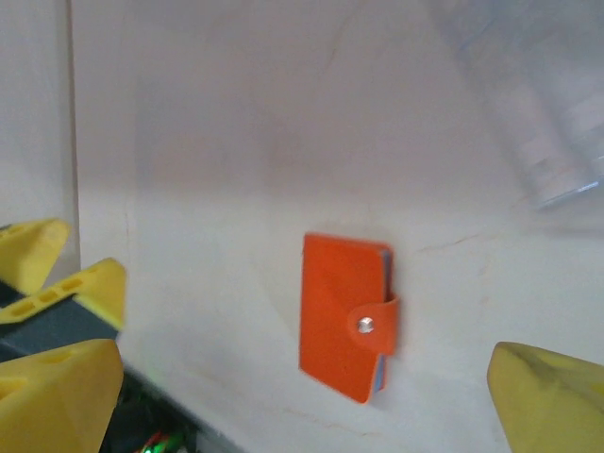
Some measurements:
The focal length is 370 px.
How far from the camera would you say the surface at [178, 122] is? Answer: About 40.6 cm.
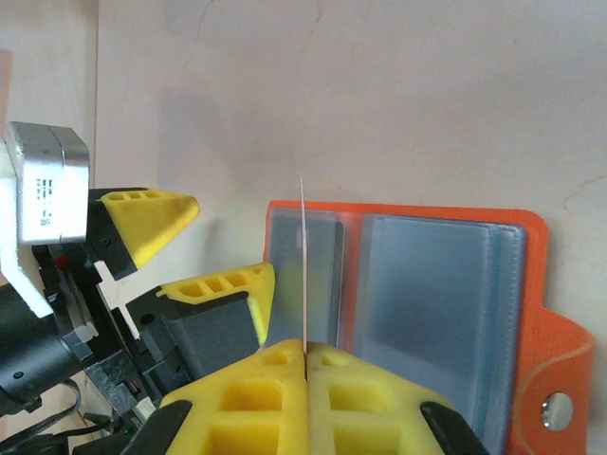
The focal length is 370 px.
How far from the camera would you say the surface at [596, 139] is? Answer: About 11.1 cm.
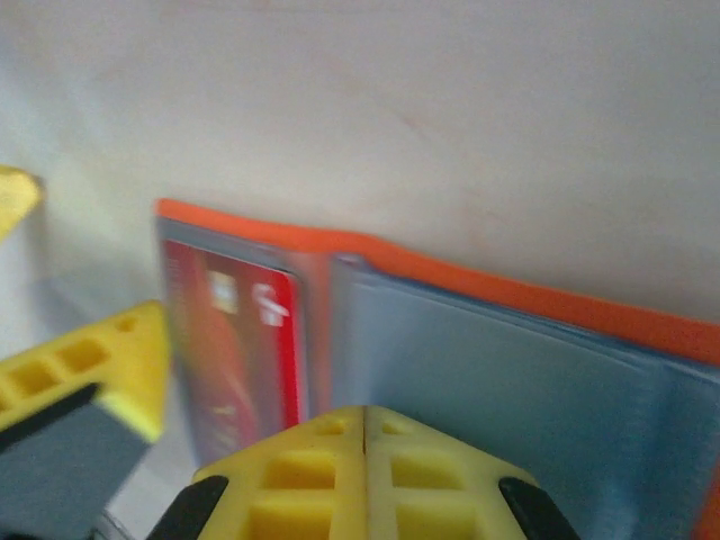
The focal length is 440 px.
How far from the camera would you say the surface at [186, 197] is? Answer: About 13.1 cm.
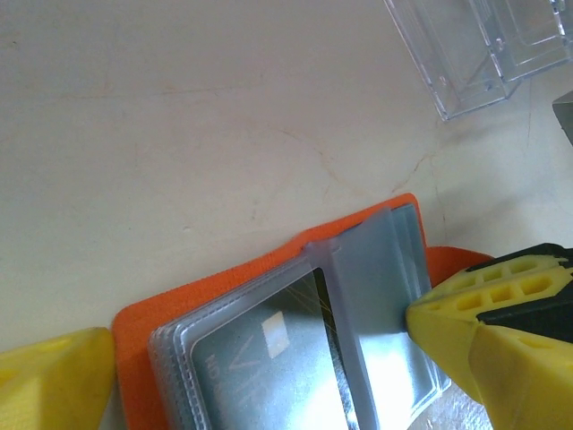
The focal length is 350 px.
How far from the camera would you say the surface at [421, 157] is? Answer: About 17.9 cm.
